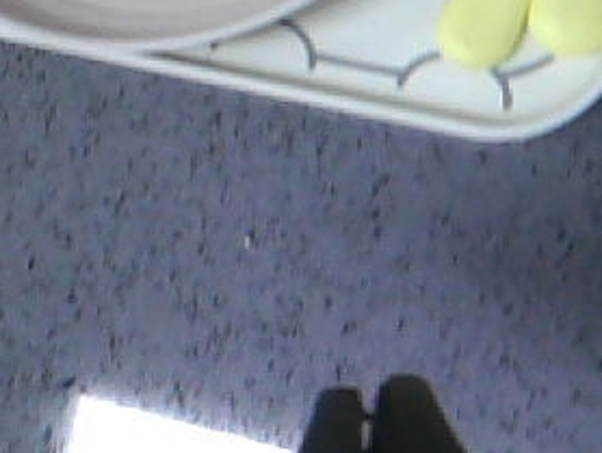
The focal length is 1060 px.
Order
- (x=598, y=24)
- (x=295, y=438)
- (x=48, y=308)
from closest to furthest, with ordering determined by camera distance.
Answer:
1. (x=598, y=24)
2. (x=295, y=438)
3. (x=48, y=308)

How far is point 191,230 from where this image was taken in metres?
0.311

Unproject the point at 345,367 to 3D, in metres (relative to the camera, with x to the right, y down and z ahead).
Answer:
(0.012, 0.039, 0.296)

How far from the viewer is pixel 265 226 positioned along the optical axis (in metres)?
0.304

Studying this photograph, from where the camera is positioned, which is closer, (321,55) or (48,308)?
(321,55)

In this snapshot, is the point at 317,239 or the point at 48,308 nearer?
the point at 317,239

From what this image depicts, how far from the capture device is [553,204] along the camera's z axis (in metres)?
0.283

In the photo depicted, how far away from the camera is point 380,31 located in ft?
0.969

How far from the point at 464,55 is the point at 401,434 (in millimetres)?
198

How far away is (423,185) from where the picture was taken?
29.3cm

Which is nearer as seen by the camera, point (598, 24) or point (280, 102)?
point (598, 24)

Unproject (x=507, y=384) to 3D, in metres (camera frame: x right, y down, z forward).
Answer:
(0.055, 0.042, 0.283)

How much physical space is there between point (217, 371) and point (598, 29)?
5.53 inches

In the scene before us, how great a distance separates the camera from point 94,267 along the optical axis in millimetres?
318

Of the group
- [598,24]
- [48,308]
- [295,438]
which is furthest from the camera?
[48,308]

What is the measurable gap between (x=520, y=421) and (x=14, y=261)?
0.155 m

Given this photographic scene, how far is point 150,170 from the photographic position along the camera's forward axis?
1.034ft

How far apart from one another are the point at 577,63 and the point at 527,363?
3.16 inches

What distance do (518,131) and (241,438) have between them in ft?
0.377

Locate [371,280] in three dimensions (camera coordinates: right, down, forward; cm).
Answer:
(2.0, 1.5, 29.5)

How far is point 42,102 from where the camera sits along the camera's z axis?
326 mm

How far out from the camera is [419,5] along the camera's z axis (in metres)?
0.293
